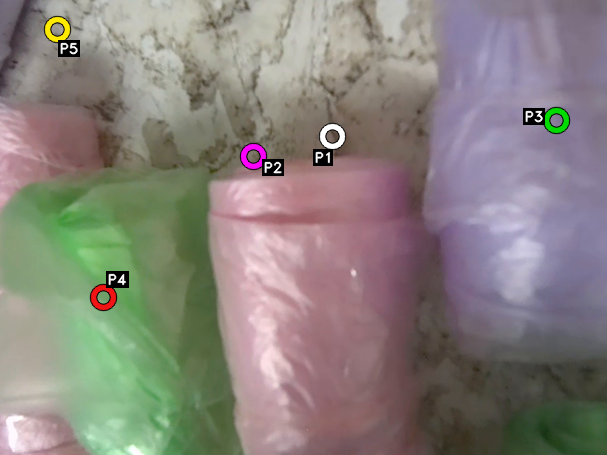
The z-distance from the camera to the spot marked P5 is 0.144 meters.
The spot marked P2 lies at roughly 0.118 meters from the camera.
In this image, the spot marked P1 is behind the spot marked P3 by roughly 0.050 meters.
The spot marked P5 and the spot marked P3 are 0.145 meters apart.
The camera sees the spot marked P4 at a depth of 0.089 meters.
